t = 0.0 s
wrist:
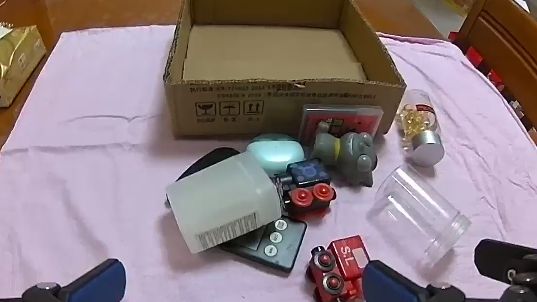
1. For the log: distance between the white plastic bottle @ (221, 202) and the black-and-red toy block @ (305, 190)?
3.1 inches.
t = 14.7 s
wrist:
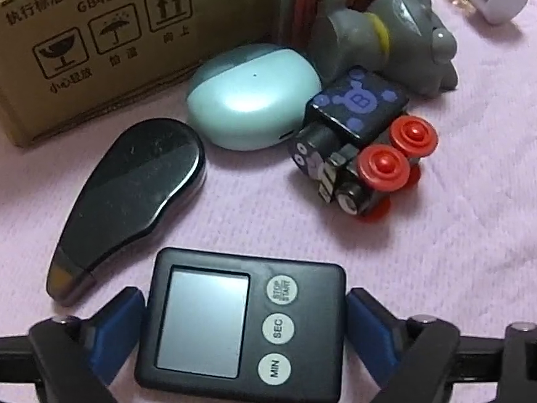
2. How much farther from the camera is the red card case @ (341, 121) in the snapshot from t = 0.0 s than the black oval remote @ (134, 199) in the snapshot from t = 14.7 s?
7.8 inches.
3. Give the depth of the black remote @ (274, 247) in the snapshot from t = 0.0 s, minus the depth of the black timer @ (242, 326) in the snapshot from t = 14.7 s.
6.3 inches.
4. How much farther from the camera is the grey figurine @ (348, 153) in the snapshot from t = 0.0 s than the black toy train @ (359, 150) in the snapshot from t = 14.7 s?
6.9 inches.
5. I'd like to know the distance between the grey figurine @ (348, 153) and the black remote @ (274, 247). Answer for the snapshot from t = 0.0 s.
4.6 inches.
